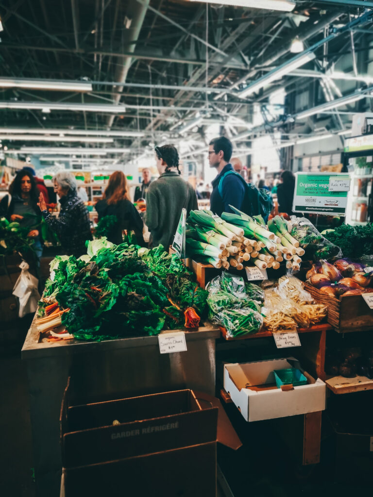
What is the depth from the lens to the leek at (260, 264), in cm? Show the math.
Edges: (253, 261), (267, 266)
Actual size parallel to the image plane ≈ 8.7 cm
Size in the image = √((267 − 253)² + (266 − 261)²) = 15 px
Focal length ≈ 340 px
Depth = focal length × actual size / size in the image = 340 × 8.7 / 15 = 197.2 cm
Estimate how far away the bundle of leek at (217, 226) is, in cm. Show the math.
Edges: (189, 212), (243, 236)
Actual size parallel to the image plane ≈ 36.7 cm
Size in the image = √((243 − 189)² + (236 − 212)²) = 59 px
Depth = focal length × actual size / size in the image = 340 × 36.7 / 59 = 211.5 cm
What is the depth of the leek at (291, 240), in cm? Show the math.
Edges: (283, 233), (298, 246)
Actual size parallel to the image plane ≈ 12.5 cm
Size in the image = √((298 − 283)² + (246 − 233)²) = 20 px
Depth = focal length × actual size / size in the image = 340 × 12.5 / 20 = 212.5 cm
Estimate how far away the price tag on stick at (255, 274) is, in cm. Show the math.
Edges: (246, 274), (266, 273)
Actual size parallel to the image plane ≈ 12.0 cm
Size in the image = √((266 − 246)² + (274 − 273)²) = 20 px
Depth = focal length × actual size / size in the image = 340 × 12.0 / 20 = 204.0 cm
